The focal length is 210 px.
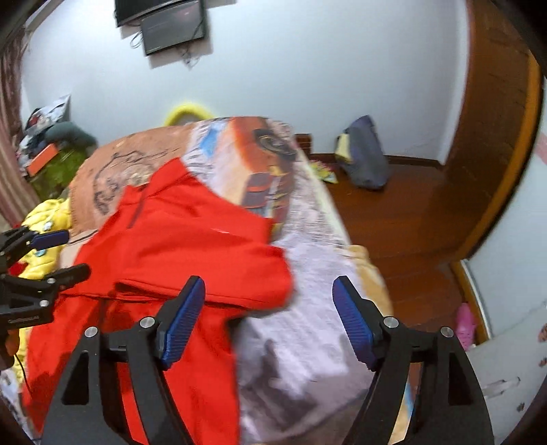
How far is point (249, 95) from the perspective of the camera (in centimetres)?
115.9

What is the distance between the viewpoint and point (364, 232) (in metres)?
1.044

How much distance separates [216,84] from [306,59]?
58.6cm

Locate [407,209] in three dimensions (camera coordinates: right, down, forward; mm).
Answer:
(914, -105, 1139)

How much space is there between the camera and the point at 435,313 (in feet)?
2.224

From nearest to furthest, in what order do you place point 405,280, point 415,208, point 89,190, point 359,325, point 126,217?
point 359,325 < point 126,217 < point 89,190 < point 405,280 < point 415,208

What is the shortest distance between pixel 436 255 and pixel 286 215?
40.55 inches

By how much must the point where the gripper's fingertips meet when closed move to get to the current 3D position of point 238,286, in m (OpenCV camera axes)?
(-0.036, 0.037, 0.118)

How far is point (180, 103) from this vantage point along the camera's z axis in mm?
1149

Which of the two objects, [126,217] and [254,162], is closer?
[126,217]

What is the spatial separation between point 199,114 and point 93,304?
50.83 inches

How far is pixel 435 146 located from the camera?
54.13 inches

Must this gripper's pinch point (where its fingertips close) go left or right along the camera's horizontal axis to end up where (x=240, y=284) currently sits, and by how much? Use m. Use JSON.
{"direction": "left", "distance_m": 0.032}

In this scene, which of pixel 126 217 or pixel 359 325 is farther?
pixel 126 217

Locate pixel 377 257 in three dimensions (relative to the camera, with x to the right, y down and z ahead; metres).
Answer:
(0.551, 0.158, 0.930)

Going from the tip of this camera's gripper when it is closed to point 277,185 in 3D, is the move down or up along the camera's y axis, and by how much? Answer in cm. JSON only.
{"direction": "up", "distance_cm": 13.4}

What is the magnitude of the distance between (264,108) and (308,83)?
0.339 meters

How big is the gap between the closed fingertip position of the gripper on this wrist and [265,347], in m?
0.132

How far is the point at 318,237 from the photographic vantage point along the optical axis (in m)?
0.375

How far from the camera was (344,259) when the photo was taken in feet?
1.033

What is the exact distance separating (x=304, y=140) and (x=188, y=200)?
52.5 centimetres

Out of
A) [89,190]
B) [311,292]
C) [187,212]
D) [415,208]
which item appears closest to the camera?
[311,292]

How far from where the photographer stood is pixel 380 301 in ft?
0.915

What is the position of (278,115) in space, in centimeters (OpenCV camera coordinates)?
(8.0, -73.9, 127.8)

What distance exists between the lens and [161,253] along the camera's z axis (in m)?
0.303

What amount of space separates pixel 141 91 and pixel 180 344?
1.580 meters

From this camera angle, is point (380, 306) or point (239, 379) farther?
point (380, 306)
